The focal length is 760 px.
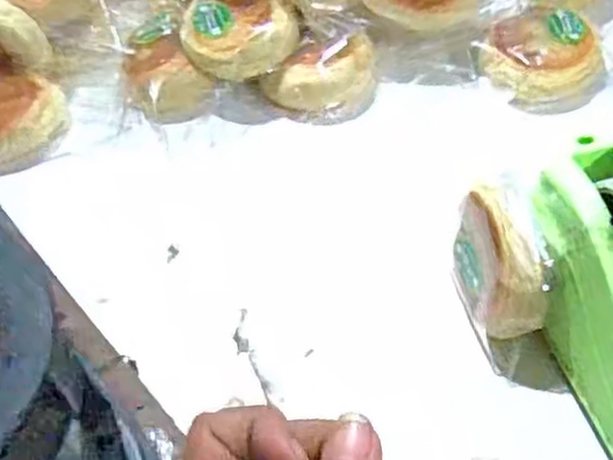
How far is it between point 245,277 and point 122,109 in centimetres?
19.1

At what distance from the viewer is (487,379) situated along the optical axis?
46.4 cm

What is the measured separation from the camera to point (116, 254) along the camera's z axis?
54.1cm

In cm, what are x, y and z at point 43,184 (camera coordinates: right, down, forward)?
(-20.0, -3.5, 58.1)

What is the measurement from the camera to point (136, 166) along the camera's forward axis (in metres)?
0.594

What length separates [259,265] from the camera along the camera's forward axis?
1.741 feet

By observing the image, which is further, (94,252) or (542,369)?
(94,252)

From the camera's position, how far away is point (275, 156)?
589 millimetres

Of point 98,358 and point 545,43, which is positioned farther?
point 545,43

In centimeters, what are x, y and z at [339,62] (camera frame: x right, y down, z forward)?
(2.6, -13.0, 58.6)

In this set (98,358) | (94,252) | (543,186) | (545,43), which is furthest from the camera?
(545,43)

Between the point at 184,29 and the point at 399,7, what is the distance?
17.0cm

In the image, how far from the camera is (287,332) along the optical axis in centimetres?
49.6

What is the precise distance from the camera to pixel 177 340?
49.6 centimetres

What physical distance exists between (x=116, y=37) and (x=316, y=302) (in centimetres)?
28.7

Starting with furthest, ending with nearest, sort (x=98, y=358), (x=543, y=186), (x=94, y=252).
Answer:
(x=94, y=252) > (x=98, y=358) > (x=543, y=186)

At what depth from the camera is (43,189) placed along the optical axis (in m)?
0.577

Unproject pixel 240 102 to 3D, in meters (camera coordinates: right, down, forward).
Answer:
(-0.053, -0.102, 0.610)

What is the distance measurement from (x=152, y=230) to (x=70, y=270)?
0.064 m

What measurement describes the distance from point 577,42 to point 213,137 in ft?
0.977

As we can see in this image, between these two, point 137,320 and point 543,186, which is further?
point 137,320

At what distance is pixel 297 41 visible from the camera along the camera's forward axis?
59.6 centimetres

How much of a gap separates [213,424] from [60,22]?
1.473ft
